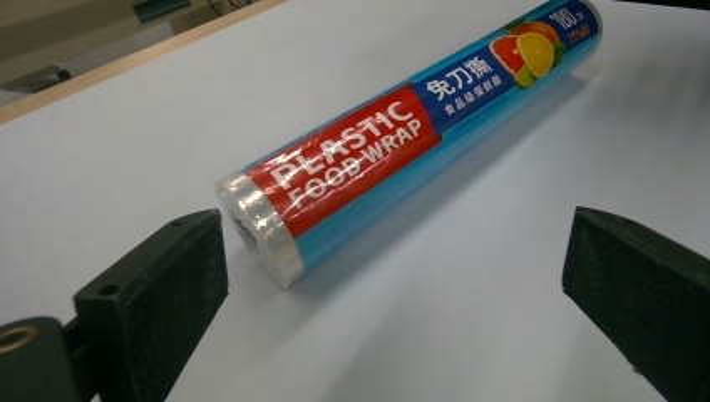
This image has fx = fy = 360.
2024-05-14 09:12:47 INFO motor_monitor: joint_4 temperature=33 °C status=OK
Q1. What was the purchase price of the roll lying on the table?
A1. Cannot be determined from the photo.

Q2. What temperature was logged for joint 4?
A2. The logged temperature for joint 4 was 33 °C.

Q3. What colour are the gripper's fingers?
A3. The gripper's fingers are black.

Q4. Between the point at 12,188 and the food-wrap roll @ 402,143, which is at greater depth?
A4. The point at 12,188.

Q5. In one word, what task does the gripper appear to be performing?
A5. Grasping

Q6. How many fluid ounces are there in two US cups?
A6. 16 US fluid ounces.

